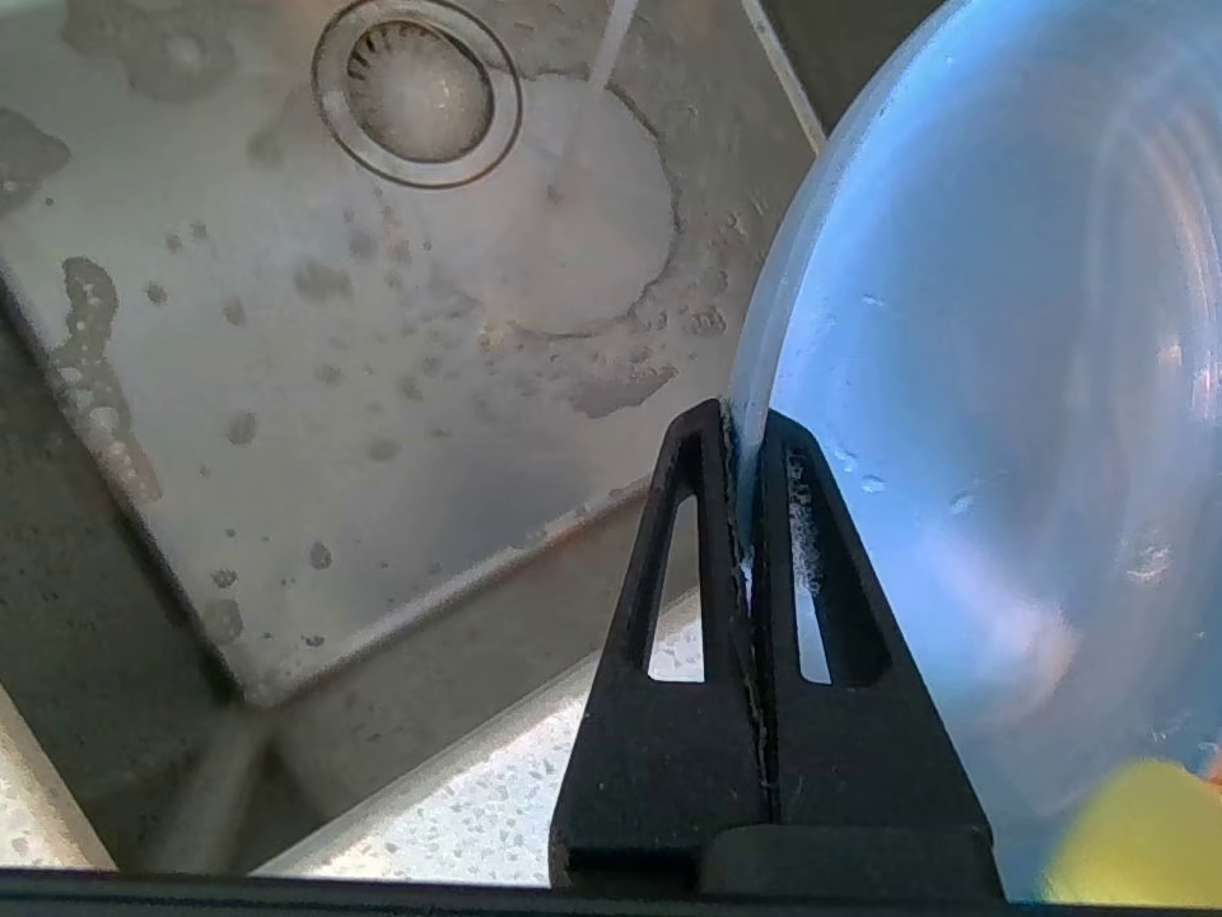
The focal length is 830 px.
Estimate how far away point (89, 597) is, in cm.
29.9
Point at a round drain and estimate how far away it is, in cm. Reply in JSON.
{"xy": [418, 91], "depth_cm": 46.6}
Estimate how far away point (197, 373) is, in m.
0.411
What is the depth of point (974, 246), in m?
0.163
